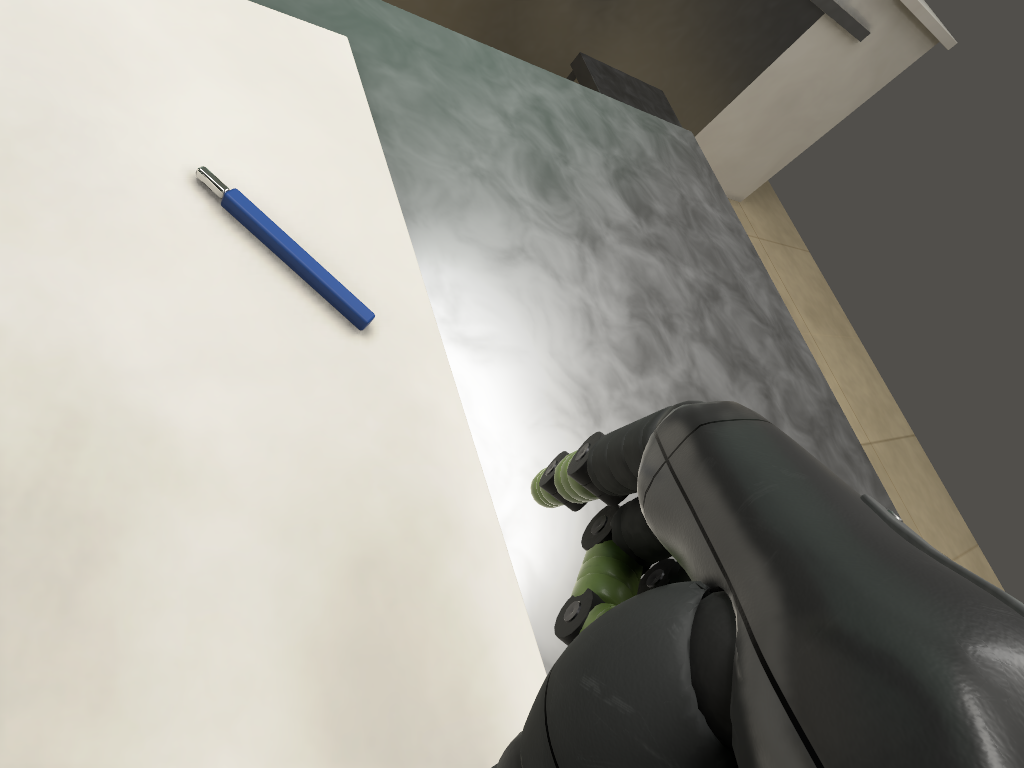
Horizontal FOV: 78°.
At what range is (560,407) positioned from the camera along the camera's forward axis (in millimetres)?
478

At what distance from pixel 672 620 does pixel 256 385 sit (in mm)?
275

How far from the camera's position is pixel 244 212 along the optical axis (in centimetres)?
35.3

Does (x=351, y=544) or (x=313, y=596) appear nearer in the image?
(x=313, y=596)

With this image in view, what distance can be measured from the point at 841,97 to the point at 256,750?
347.0 centimetres

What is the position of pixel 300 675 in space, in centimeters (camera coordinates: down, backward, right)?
(12.3, -26.9, -8.9)

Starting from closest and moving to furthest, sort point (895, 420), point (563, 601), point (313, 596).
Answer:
point (313, 596) < point (563, 601) < point (895, 420)

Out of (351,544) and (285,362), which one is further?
(285,362)

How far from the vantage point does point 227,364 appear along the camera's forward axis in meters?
0.315

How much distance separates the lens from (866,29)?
2548 mm

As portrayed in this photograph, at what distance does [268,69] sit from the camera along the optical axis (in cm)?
43.4

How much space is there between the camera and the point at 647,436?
0.485ft

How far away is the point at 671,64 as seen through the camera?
241.2 cm

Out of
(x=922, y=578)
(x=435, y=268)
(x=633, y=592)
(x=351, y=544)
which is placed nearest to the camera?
(x=922, y=578)

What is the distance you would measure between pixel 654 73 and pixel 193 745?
2641 millimetres

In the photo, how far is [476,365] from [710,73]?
2540 millimetres

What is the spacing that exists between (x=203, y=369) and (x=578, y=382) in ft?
0.927

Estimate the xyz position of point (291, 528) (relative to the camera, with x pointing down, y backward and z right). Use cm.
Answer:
(6.7, -29.6, -10.2)

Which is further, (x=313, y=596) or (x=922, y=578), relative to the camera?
(x=313, y=596)

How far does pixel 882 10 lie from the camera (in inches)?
98.68

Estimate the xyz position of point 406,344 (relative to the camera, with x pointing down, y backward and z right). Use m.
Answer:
(-0.024, -0.390, -0.065)

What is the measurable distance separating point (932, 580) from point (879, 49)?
3.372 meters

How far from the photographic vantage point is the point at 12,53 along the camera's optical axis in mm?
327
